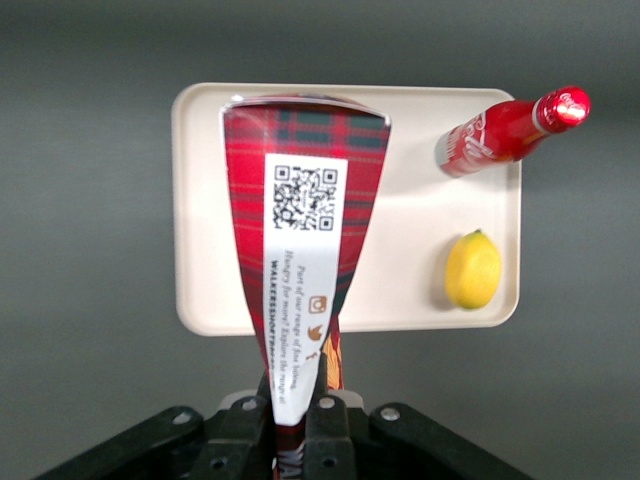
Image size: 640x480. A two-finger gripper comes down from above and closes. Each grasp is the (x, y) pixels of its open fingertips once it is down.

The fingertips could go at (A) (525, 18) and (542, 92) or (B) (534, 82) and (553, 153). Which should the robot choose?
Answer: B

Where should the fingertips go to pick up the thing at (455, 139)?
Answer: [[520, 84], [552, 157]]

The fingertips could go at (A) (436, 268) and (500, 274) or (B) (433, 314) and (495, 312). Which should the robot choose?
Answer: A

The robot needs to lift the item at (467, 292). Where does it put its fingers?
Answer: [[446, 306], [496, 241]]

